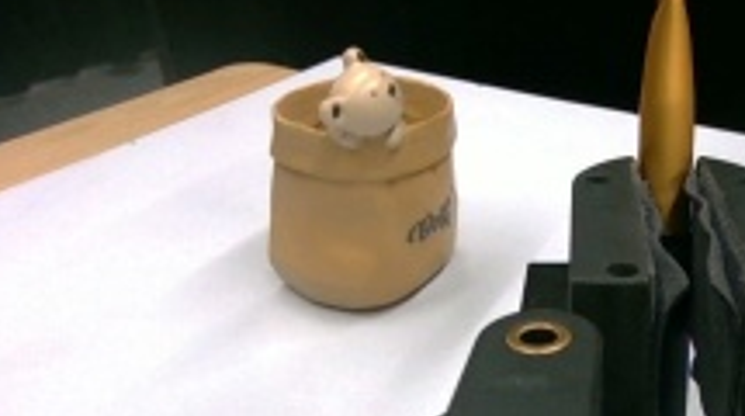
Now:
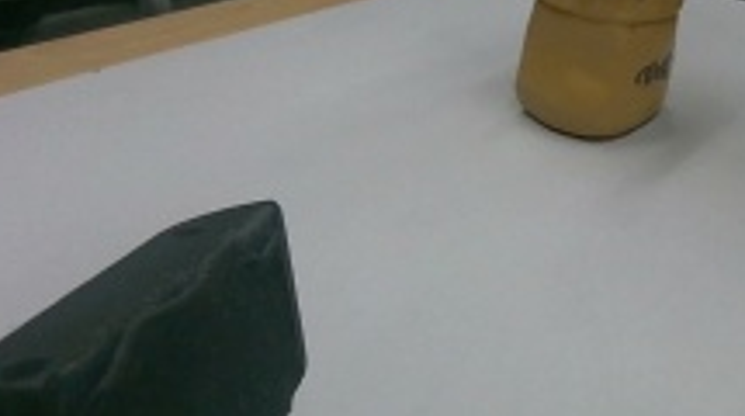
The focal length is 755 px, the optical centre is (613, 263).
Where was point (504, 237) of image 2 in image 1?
out of view
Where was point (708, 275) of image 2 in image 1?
out of view
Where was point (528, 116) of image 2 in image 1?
[291, 291]
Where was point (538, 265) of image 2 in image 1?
out of view
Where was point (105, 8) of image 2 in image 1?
out of view
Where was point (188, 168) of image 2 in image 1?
out of view
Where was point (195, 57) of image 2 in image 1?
out of view
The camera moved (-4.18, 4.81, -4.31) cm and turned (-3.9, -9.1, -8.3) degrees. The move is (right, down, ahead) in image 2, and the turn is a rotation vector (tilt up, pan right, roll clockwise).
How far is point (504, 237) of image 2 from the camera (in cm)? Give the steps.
Same point in image 1: out of view, so can't triangulate
Estimated depth ~ 30.5 cm
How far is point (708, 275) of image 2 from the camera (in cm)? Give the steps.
Same point in image 1: out of view, so can't triangulate
Estimated depth ~ 30.0 cm
